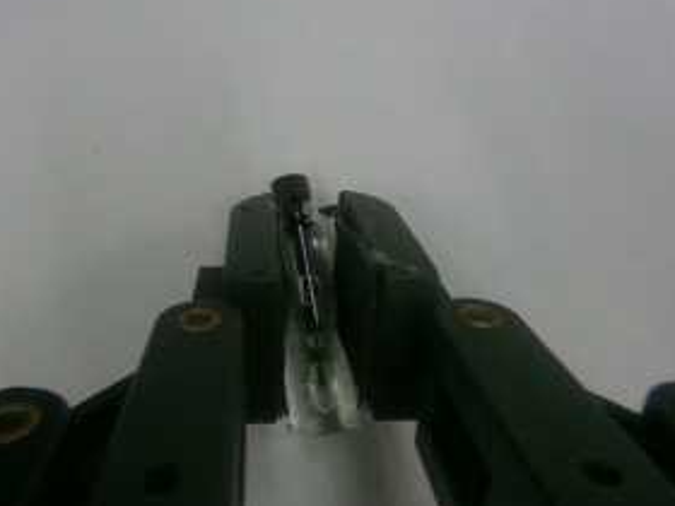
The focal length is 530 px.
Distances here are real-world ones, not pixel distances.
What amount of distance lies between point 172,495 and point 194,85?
4.08 inches

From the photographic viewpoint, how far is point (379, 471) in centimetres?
10.3

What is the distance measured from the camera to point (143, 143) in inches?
4.72

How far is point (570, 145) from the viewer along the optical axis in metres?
0.122

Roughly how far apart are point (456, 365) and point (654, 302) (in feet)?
0.221

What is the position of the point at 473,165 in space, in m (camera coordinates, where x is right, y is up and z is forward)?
(0.030, 0.019, 0.120)

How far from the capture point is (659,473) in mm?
51

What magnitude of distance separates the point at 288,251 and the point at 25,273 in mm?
64

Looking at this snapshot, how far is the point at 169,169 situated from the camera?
11.8 centimetres

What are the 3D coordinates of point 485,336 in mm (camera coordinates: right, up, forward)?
(19, -11, 71)

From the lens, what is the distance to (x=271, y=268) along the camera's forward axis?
0.077 m

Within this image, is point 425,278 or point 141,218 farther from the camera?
point 141,218

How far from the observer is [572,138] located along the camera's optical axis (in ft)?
0.402

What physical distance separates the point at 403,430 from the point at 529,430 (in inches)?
2.07

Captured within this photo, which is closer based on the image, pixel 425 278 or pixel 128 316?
pixel 425 278

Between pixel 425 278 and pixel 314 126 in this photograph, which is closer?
pixel 425 278

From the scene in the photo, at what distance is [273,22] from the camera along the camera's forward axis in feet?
0.423

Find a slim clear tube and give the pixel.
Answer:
(309, 312)
